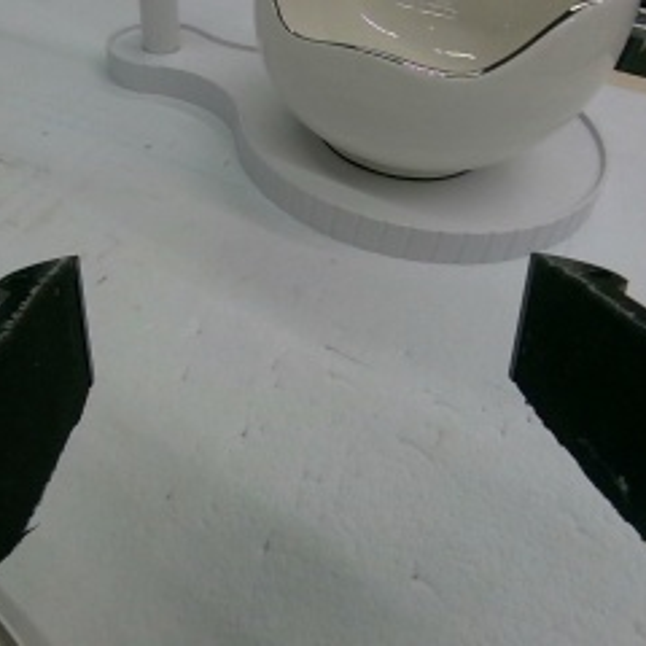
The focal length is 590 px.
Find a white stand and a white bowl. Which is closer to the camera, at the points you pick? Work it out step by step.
White stand: pixel (496, 213), depth ≈ 22.1 cm
White bowl: pixel (432, 84), depth ≈ 17.9 cm
Compare the depths: 17.9 < 22.1
Answer: white bowl
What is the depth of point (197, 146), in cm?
26.5
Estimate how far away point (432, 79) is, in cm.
17.7
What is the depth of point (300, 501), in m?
0.15
